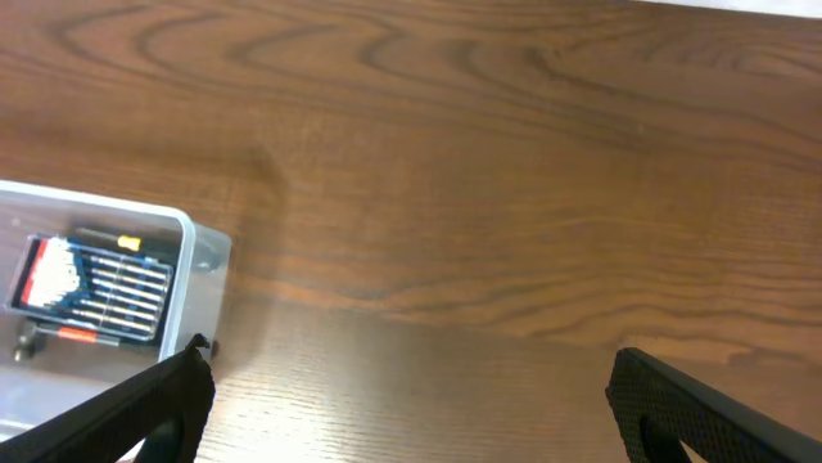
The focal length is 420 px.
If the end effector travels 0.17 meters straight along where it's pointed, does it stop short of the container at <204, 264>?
Yes
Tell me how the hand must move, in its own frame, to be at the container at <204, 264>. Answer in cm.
The gripper should go 19 centimeters to the left, 12 centimeters down and 27 centimeters forward.
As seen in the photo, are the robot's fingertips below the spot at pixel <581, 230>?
Yes.
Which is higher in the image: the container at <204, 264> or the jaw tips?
In the image, the container at <204, 264> appears higher than the jaw tips.
